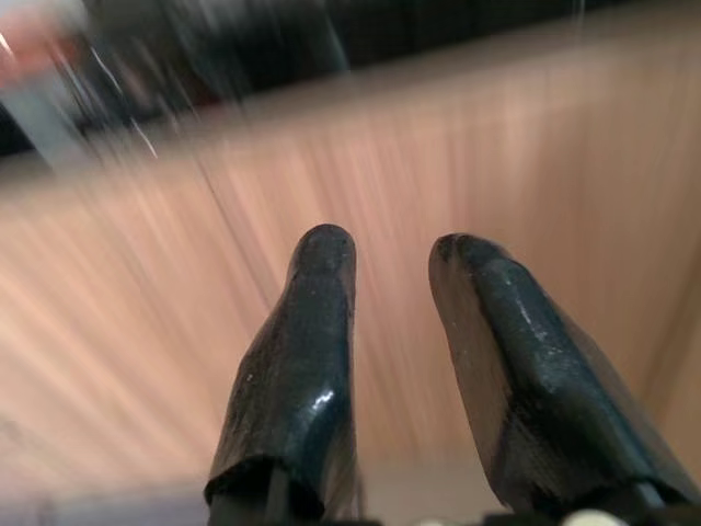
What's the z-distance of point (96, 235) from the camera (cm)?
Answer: 45.4 cm.
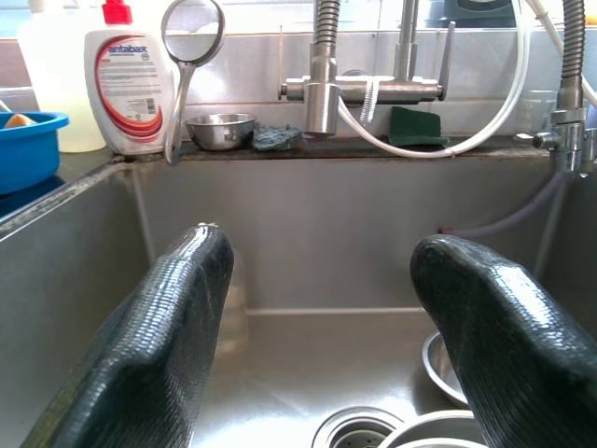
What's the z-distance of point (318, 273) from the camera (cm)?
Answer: 49.4 cm.
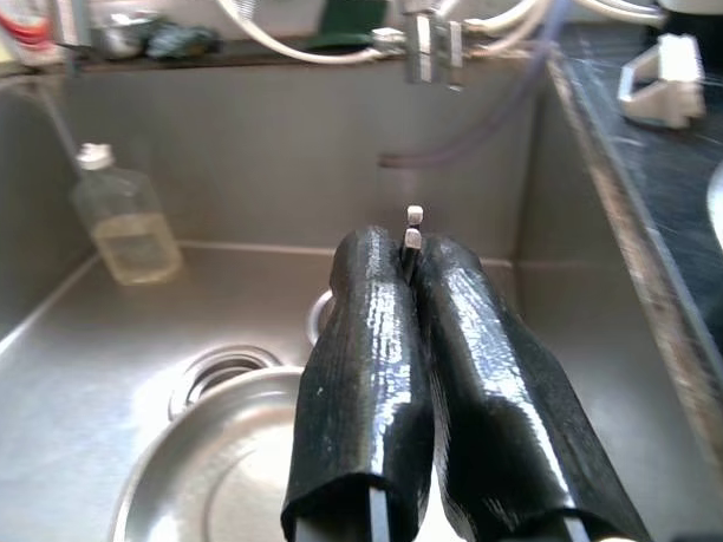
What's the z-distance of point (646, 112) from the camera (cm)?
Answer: 23.6 cm.
